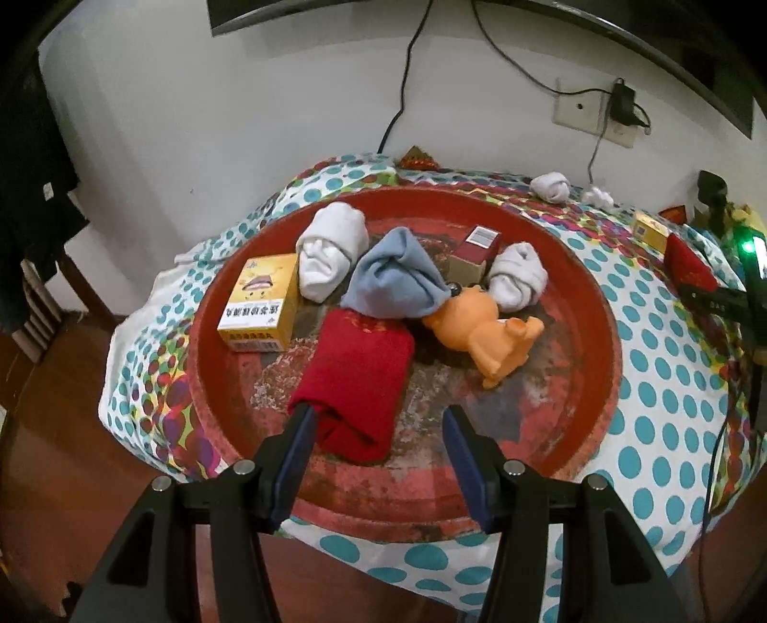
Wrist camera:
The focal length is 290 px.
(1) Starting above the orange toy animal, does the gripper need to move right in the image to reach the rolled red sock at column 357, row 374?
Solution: no
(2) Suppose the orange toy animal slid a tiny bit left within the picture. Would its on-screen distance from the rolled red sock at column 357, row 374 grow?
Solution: no
